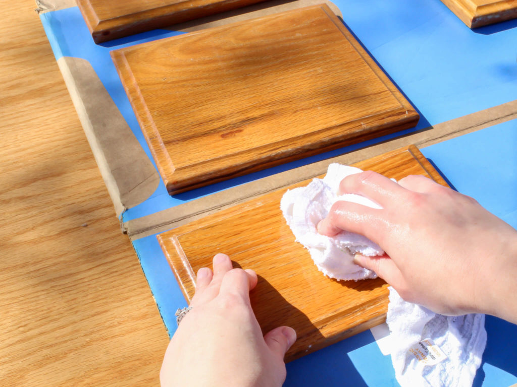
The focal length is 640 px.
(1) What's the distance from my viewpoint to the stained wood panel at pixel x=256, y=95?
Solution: 68.8 cm
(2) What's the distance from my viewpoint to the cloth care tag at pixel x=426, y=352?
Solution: 55.8 cm
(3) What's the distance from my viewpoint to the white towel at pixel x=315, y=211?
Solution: 58.9 cm
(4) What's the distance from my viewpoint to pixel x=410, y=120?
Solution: 69.0 cm
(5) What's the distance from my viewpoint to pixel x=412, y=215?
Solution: 52.5 cm
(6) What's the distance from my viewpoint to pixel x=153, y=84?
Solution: 69.5 cm
